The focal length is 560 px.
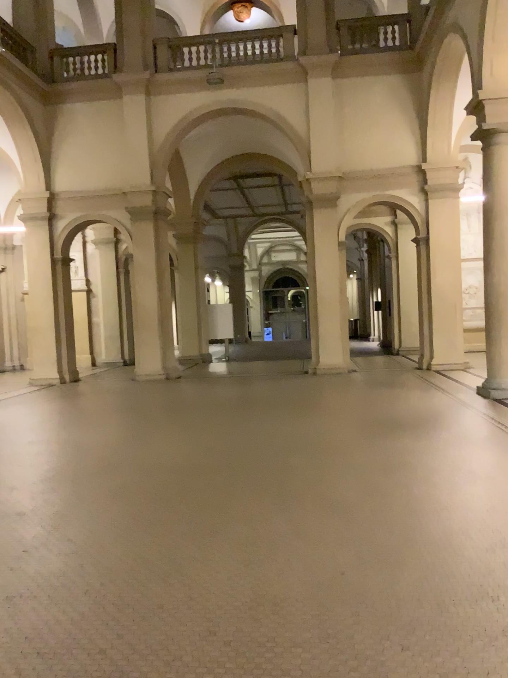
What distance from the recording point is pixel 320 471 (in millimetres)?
4996

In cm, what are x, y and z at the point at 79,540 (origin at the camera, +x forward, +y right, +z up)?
(373, -115, -138)

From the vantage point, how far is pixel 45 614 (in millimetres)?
2818

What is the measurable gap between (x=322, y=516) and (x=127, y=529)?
4.48 feet

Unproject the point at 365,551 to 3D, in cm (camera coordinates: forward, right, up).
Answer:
(339, 68, -132)

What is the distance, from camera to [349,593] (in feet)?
9.50

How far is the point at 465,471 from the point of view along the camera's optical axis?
4797 millimetres

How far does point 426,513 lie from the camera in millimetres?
3936

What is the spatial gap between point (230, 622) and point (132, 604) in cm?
55

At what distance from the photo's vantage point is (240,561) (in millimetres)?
3314

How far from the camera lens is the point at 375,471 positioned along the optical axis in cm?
492

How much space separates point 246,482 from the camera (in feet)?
15.8

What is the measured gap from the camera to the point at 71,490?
4773 millimetres

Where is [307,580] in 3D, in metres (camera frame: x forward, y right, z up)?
(3.06, 0.29, -1.35)
